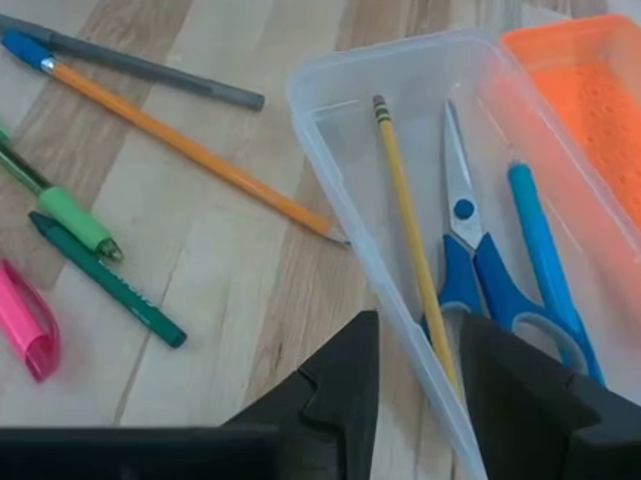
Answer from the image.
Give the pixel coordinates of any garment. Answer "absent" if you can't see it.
absent
Find a yellow pencil. Give the pixel, then the depth in centimetres. Answer "absent" if you can't see it.
407,231, 23.3 centimetres
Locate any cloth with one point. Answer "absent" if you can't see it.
absent
Now find how far the blue pen located at 534,245 is from the surface at 255,369. Answer "absent" if you can't see it.
15.0 centimetres
